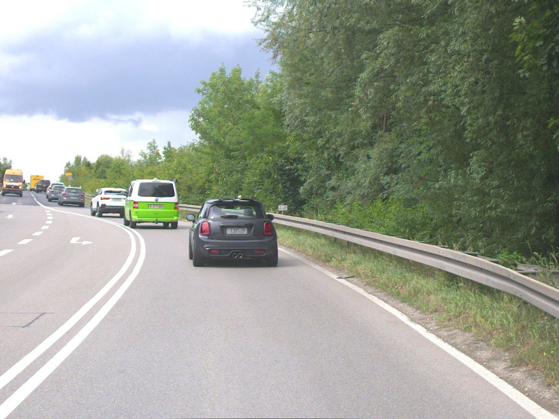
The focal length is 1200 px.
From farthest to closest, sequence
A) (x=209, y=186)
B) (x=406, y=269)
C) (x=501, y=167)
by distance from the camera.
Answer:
(x=209, y=186), (x=501, y=167), (x=406, y=269)

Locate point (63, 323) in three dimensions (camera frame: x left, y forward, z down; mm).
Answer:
(2534, 13970, 1325)

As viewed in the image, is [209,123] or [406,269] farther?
[209,123]

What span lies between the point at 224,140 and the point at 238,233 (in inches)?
1426

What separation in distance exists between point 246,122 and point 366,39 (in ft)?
113

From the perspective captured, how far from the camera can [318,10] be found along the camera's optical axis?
24622 mm

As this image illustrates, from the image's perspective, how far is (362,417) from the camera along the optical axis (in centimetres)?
818

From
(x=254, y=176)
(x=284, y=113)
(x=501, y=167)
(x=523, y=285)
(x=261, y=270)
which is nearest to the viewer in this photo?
(x=523, y=285)

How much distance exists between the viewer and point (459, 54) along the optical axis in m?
21.8

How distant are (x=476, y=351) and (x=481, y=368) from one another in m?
1.09

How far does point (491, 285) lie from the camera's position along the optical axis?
14000 mm

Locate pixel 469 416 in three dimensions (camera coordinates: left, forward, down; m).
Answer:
(-1.29, 8.16, 1.40)

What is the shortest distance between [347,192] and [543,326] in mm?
29682

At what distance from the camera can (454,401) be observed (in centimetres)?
875

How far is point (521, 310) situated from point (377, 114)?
1470 cm

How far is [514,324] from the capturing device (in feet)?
40.0

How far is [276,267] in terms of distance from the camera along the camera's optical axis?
81.7ft

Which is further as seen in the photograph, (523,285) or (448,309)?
(448,309)

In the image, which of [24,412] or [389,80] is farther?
[389,80]

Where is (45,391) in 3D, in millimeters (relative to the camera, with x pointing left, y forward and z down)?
(1802, 9186, 1390)

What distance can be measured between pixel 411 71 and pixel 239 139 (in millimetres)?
35990

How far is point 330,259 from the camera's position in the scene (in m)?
26.7

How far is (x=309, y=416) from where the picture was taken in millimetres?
8208
